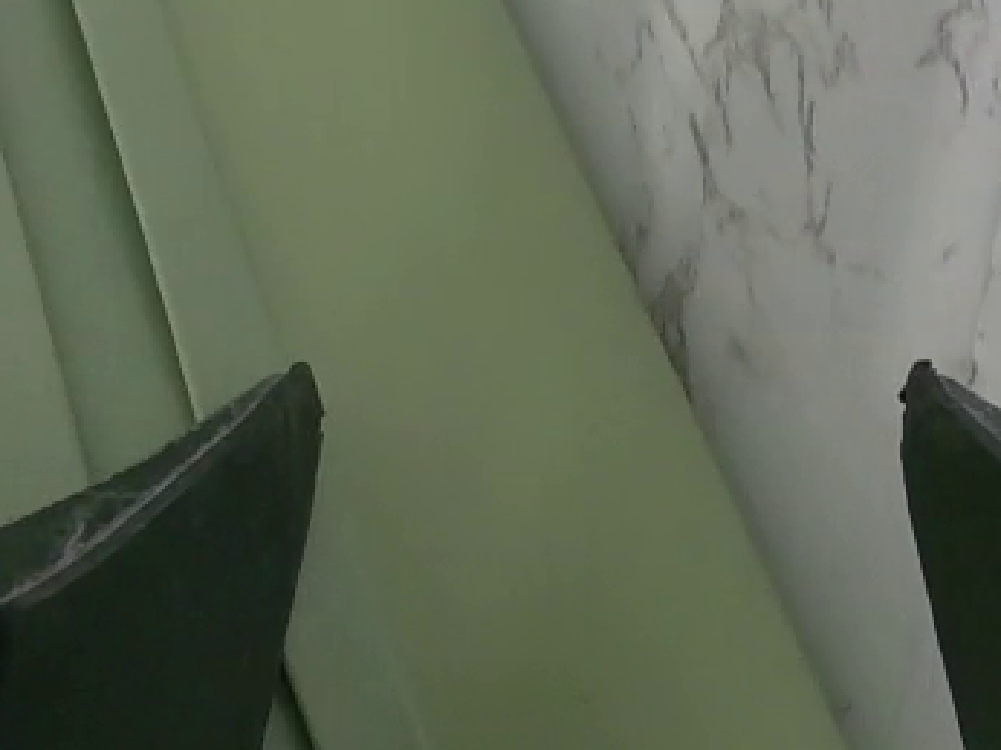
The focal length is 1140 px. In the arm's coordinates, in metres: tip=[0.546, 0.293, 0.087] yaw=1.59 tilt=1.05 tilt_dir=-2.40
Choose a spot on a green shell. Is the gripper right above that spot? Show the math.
Green shell: pixel (432, 418)
Where the gripper would land: (919, 319)
Offset right in the image ≈ -0.037 m
Offset up in the image ≈ -0.010 m
Image right, in the arm's axes = (cos(yaw), sin(yaw)) = (cos(1.59), sin(1.59)) = (-0.019, 1.000)
Image up, in the arm's axes = (-sin(yaw), cos(yaw)) = (-1.000, -0.019)
Move = offset right * image right + offset up * image up = -0.037 * (-0.019, 1.000) + (-0.010) * (-1.000, -0.019) = (0.011, -0.037) m
Goal = tip + move = (0.546, 0.293) + (0.011, -0.037) = (0.557, 0.256) m
Length of the move = sqrt(0.011^2 + (-0.037)^2) = 0.039 m
Lined up (within 0.02 m)? 0.039 >= 0.02, so no
